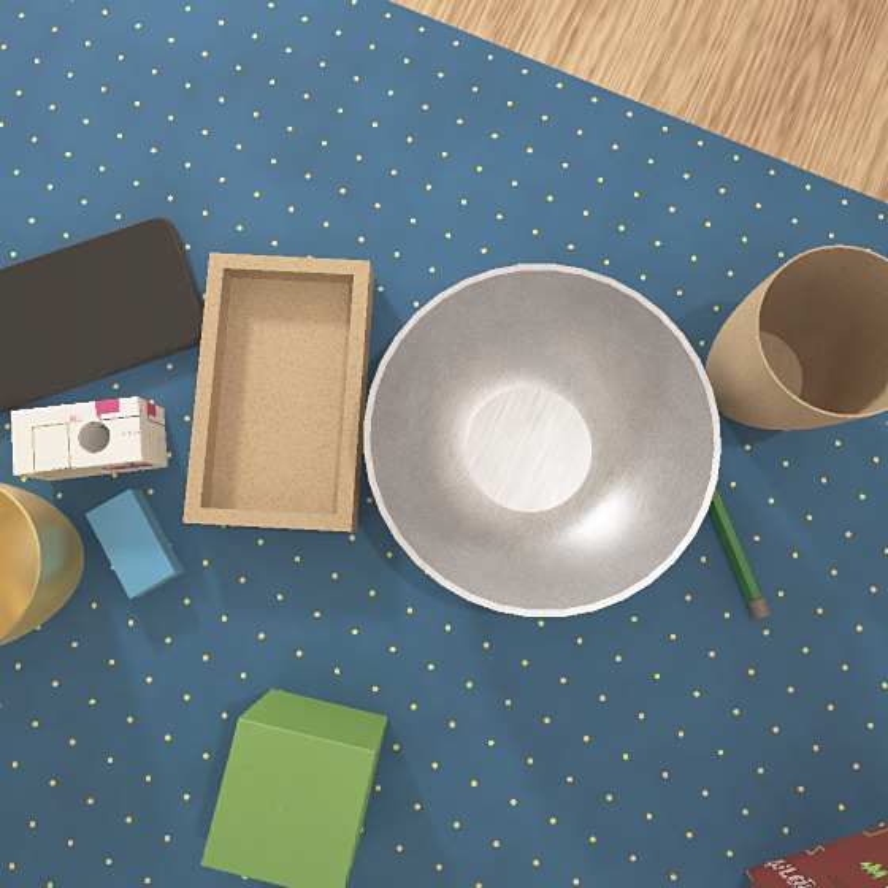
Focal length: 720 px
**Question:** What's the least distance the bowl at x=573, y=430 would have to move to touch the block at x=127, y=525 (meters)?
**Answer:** Roughly 0.118 meters.

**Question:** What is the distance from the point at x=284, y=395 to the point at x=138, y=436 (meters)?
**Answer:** Roughly 0.074 meters.

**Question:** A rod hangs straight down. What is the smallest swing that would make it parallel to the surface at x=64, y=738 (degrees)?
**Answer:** Roughly 90 degrees.

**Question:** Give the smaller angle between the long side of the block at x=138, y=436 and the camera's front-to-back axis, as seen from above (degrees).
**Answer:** Roughly 84 degrees.

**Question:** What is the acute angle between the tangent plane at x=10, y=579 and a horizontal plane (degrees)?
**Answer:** Roughly 0 degrees.

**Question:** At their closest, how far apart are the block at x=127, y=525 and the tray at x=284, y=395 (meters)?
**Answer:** Roughly 0.018 meters.

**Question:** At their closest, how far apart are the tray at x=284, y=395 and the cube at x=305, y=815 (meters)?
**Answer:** Roughly 0.082 meters.

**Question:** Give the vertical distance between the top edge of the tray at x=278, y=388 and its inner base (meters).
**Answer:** Roughly 0.014 meters.

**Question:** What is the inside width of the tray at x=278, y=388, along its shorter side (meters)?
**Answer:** Roughly 0.068 meters.

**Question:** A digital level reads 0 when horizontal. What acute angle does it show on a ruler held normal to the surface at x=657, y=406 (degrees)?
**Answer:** Roughly 35 degrees.

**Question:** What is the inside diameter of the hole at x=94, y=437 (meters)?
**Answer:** Roughly 0.016 meters.

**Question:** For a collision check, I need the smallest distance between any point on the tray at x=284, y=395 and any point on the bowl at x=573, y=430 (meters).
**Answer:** Roughly 0.020 meters.

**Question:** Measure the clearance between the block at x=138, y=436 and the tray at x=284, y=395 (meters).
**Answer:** Roughly 0.019 meters.

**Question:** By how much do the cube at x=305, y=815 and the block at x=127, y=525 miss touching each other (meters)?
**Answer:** Roughly 0.076 meters.

